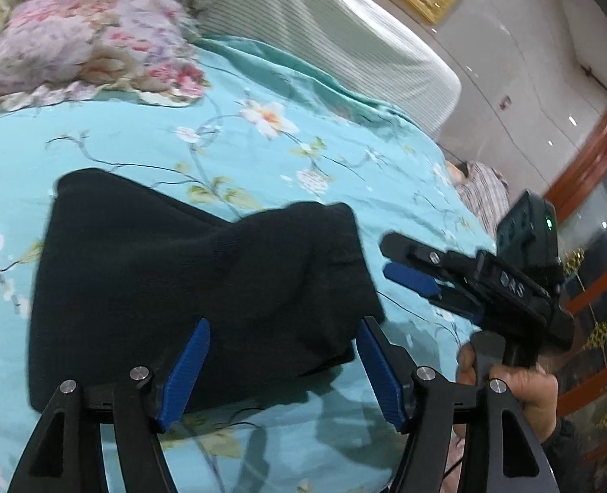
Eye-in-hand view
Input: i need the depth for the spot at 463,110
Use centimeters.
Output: 109.9
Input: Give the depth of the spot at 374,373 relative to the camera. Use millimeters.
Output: 92
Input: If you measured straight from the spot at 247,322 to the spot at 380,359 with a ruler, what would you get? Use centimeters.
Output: 8.0
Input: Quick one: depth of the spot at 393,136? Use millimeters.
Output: 656
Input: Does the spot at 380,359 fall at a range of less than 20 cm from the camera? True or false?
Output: True
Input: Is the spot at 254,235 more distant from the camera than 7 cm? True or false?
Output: True
